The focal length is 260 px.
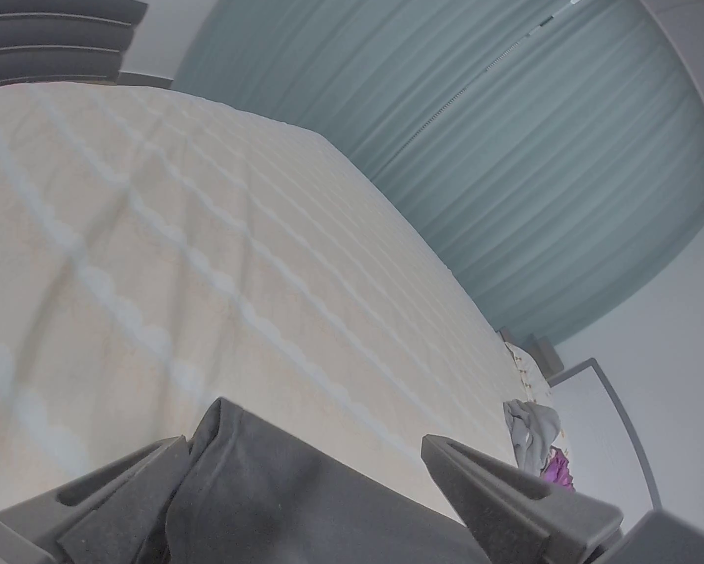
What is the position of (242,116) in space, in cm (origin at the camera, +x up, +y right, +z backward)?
(41.8, -25.0, -54.3)

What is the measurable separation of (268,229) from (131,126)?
0.734ft

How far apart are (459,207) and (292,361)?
1.507 m

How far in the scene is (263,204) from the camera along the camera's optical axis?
31.8 centimetres

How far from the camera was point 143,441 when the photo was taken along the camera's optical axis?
84mm

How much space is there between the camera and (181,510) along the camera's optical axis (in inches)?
2.59

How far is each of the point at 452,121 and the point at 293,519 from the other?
164.0 cm

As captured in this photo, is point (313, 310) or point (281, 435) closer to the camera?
point (281, 435)

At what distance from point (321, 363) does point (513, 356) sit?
58.87 inches

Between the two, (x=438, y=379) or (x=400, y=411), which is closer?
(x=400, y=411)

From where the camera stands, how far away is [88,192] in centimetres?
13.4

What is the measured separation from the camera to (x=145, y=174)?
0.631 feet

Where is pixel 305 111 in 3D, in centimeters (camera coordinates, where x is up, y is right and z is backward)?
(101.8, -23.4, -137.6)

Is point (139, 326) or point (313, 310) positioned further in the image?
point (313, 310)

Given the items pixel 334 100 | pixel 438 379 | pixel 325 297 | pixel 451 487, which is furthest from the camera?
pixel 334 100

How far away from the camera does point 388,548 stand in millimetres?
124

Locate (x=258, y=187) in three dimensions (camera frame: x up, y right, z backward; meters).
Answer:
(0.135, -0.127, -0.337)

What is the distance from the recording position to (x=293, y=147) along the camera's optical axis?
25.18 inches

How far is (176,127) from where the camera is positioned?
0.290 m

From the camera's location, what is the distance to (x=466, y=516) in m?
0.056

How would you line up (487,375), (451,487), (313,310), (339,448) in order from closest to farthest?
(451,487)
(339,448)
(313,310)
(487,375)

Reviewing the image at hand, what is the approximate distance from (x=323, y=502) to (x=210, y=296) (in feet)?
0.531

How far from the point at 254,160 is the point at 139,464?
446mm
